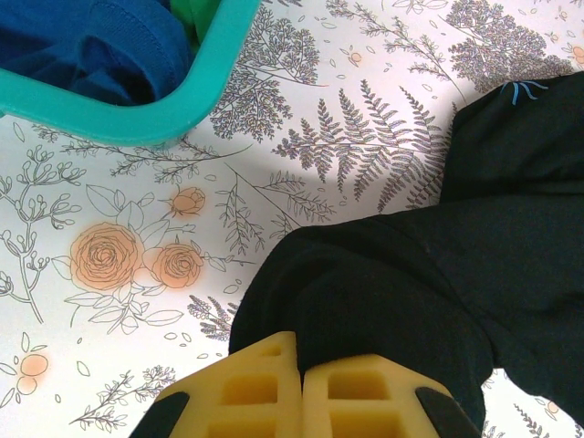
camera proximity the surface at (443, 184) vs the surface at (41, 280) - The surface at (41, 280)
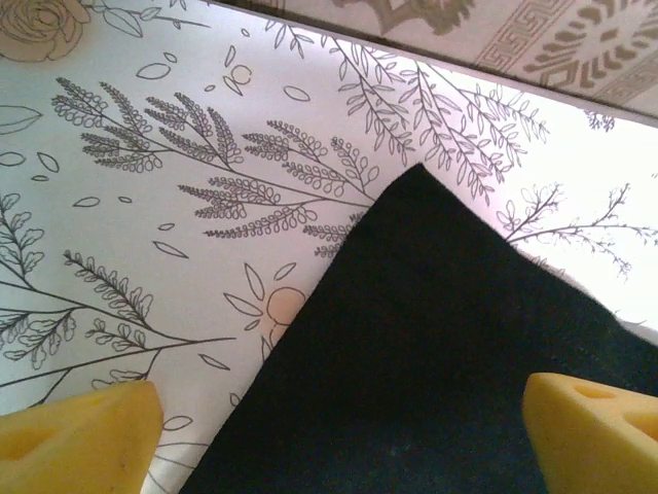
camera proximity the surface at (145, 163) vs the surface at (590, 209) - The surface at (145, 163)
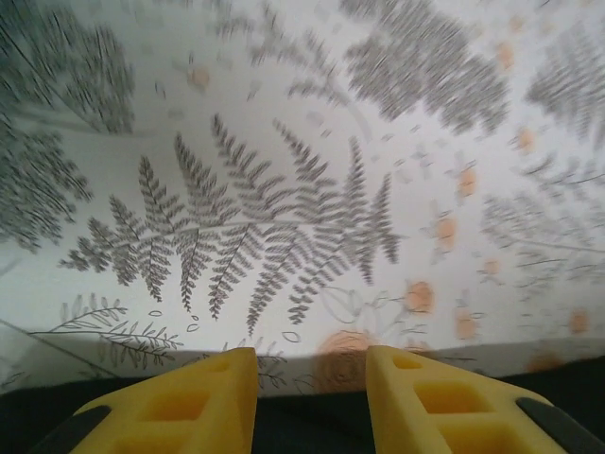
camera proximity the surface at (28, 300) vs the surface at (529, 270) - The surface at (28, 300)
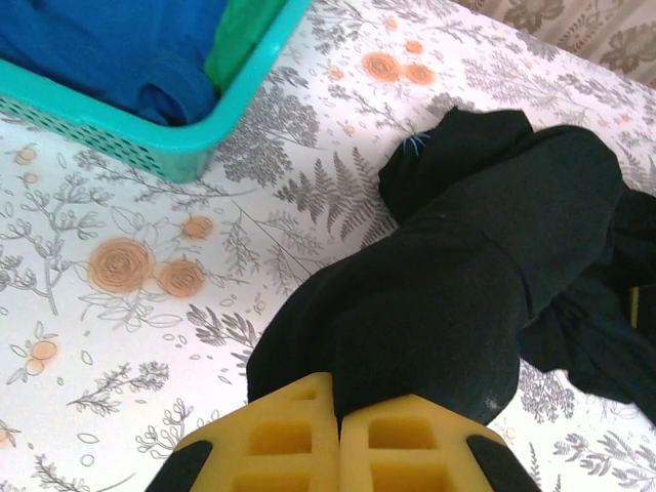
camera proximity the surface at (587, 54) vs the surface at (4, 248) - The surface at (4, 248)
